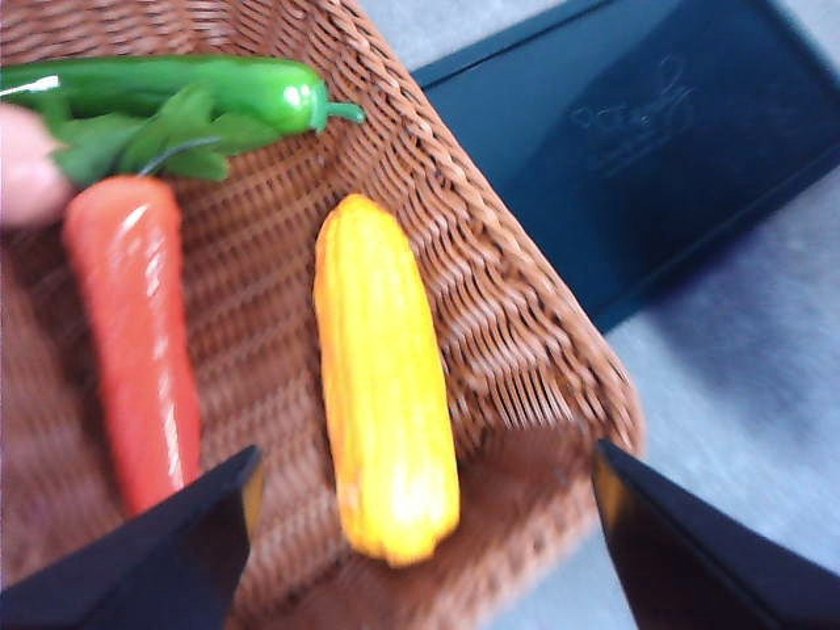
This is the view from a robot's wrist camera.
Q: A tight bounding box around the corn must grow to also include the red carrot. Which side edge has to be pushed outward, the left or right one?
A: left
Q: Moving the corn only sideways to close the gap with the red carrot, does it go left or right?
A: left
Q: If the robot collected items in top-down order as shown in the photo, which of the green pepper at (169, 92) or the red carrot would be collected earlier?
A: the green pepper
